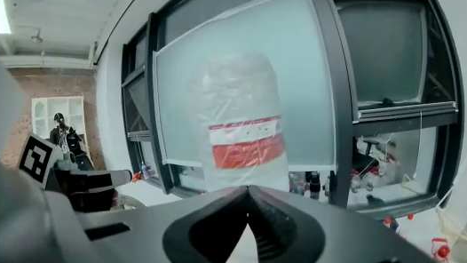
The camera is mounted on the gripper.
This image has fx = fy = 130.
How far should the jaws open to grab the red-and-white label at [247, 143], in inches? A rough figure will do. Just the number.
4
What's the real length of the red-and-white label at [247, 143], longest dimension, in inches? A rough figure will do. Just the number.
7
